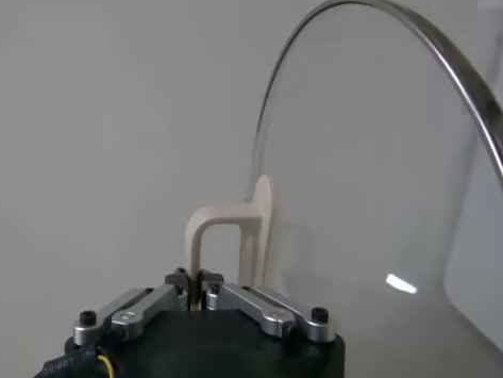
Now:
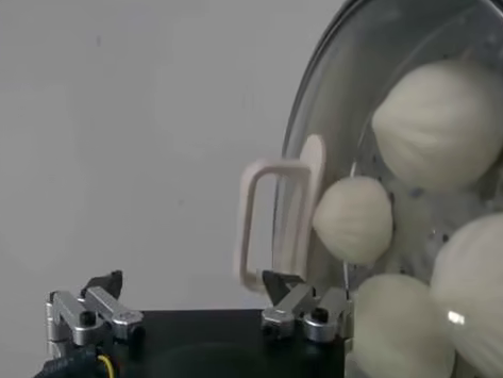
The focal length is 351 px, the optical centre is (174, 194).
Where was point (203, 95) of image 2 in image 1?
out of view
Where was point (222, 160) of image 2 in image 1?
out of view
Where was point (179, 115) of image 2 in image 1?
out of view
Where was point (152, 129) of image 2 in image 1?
out of view
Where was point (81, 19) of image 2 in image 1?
out of view
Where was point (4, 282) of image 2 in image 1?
[26, 69]
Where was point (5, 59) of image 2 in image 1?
out of view
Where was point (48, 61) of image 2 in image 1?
out of view
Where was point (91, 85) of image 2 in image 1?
out of view
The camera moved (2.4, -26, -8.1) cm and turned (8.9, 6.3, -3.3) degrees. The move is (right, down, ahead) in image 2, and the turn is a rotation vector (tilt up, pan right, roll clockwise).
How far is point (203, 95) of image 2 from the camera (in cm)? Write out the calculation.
Match in image 1: out of view, so can't triangulate
Depth: about 51.1 cm
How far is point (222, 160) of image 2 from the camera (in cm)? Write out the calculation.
Match in image 1: out of view, so can't triangulate
Depth: about 52.7 cm
